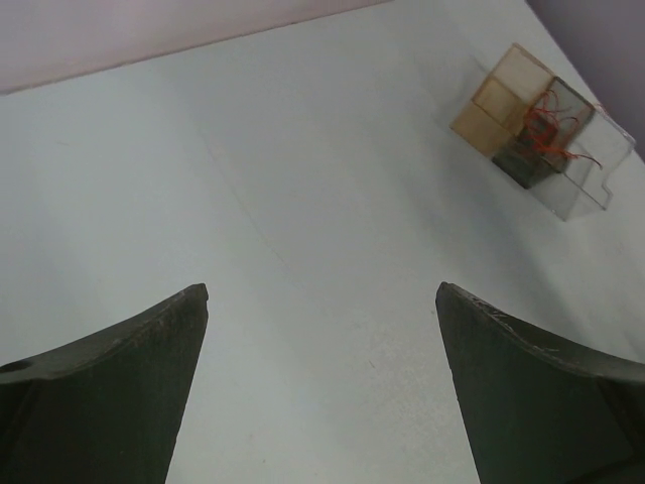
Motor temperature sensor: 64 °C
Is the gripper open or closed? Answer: It is open.
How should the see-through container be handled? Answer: Grip it gently by its sides and avoid snagging the thin red strands.
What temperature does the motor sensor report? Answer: 64 °C
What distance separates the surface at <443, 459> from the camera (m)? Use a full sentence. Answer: From where the picture was taken, the surface at <443, 459> is about 0.445m away.
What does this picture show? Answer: Two dark gripper fingers are above a plain pale surface, with a clear and tinted box-like container holding thin red strands off to the upper right.
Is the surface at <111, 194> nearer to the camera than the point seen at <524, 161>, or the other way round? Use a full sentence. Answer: In this photo, of the point seen at <524, 161> and the surface at <111, 194>, the one closer to the camera is the surface at <111, 194>.
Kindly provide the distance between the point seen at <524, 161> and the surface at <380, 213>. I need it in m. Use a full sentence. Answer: The straight-line distance between the point seen at <524, 161> and the surface at <380, 213> is 0.230m.
